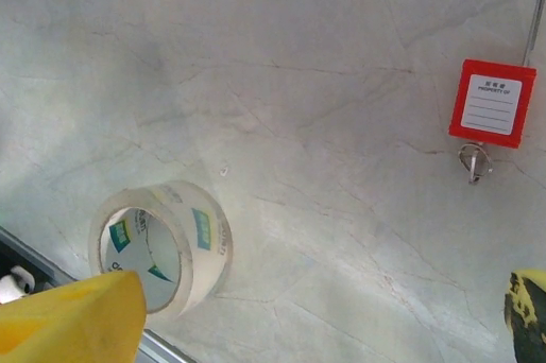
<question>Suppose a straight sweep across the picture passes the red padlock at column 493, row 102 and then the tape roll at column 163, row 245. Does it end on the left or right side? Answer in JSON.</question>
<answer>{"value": "left"}</answer>
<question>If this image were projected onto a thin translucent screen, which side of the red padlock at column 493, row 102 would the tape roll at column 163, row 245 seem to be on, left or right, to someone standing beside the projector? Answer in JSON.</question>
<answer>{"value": "left"}</answer>
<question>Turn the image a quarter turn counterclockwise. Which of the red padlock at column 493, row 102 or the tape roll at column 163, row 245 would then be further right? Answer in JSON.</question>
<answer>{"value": "the tape roll"}</answer>
